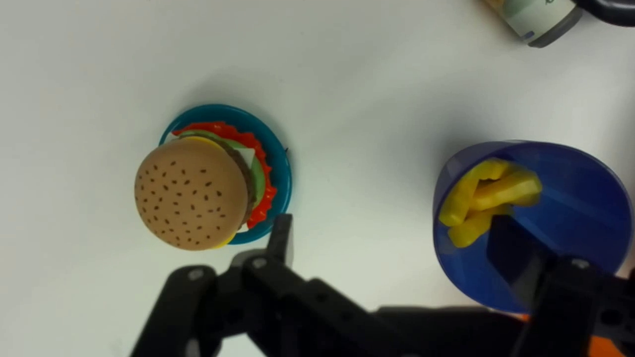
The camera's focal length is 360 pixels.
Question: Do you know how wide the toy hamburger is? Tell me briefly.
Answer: Roughly 3.1 inches.

